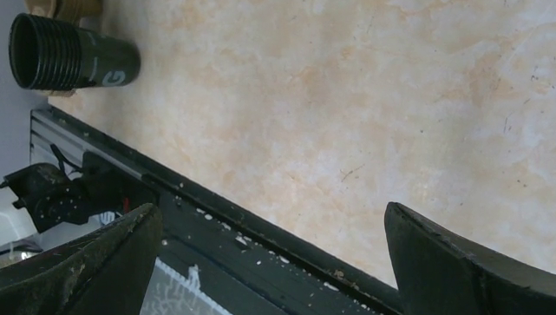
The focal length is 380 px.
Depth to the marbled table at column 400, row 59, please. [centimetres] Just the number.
33.7
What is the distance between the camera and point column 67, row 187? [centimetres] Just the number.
50.9
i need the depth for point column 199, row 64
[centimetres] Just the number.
48.0
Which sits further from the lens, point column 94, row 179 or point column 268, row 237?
point column 94, row 179
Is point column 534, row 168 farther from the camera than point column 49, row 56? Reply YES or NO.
NO.
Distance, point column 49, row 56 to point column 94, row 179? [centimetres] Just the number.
20.4
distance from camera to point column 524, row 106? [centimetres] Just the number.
28.8
